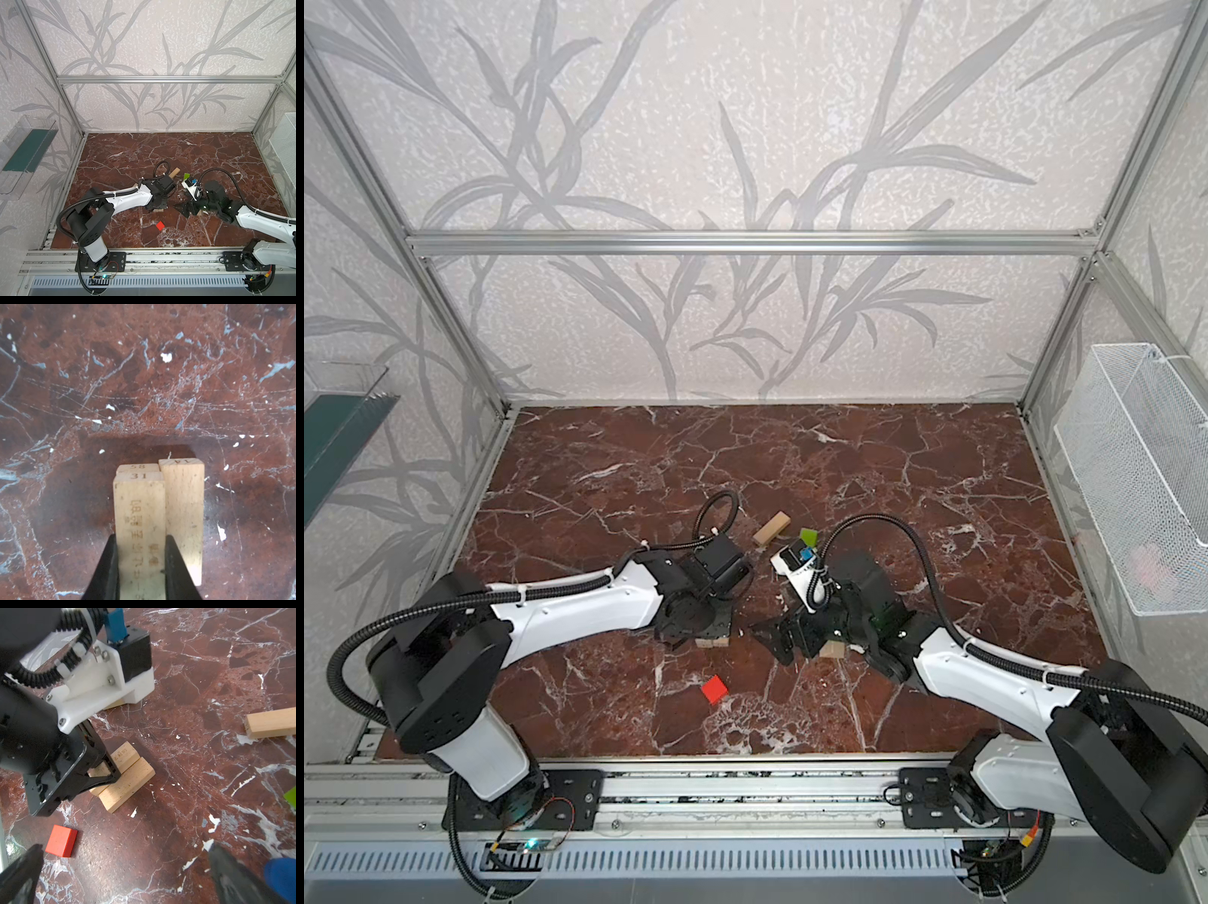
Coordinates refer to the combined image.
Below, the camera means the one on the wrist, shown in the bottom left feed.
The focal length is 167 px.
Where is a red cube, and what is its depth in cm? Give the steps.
Pixel: (61, 840)
Opposite edges: (49, 837), (74, 845)
Apparent size = sqrt((74 - 49)^2 + (845 - 837)^2) = 26 px
Real size ≈ 3.3 cm
Distance = focal length * real size / apparent size = 167 * 3.3 / 26 = 21.2 cm
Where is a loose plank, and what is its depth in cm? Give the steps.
Pixel: (293, 719)
Opposite edges: (291, 707), (295, 734)
Apparent size = sqrt((295 - 291)^2 + (734 - 707)^2) = 27 px
Real size ≈ 2.8 cm
Distance = focal length * real size / apparent size = 167 * 2.8 / 27 = 17.3 cm
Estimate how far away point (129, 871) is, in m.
0.179
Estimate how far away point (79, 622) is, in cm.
10.1
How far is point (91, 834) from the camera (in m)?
0.213
